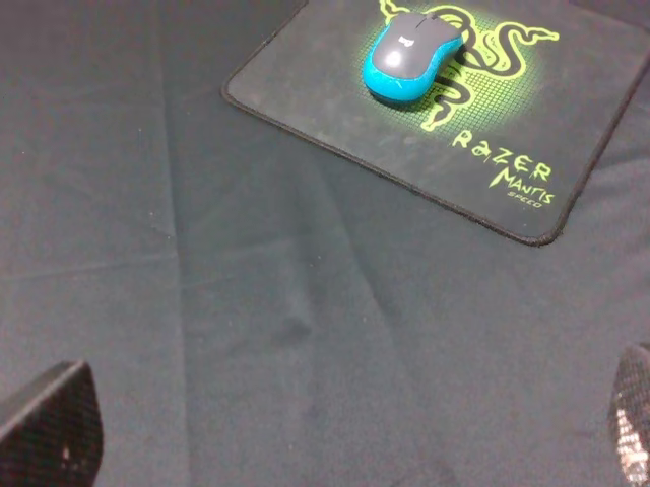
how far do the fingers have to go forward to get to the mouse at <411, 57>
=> Roughly 35.9 cm.
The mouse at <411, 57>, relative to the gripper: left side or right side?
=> Right.
